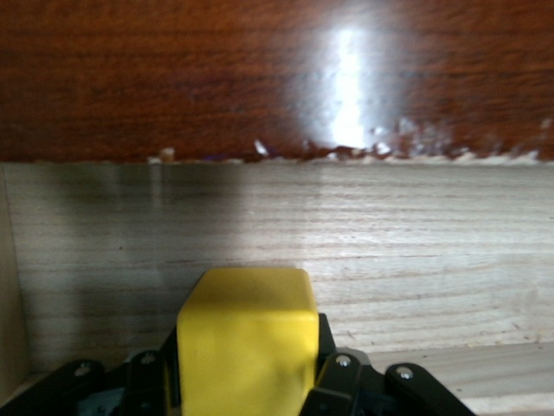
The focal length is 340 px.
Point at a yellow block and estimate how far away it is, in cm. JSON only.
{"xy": [248, 322], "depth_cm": 11.6}
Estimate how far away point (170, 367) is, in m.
0.119
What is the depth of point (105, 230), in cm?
16.1
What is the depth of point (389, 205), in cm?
17.3
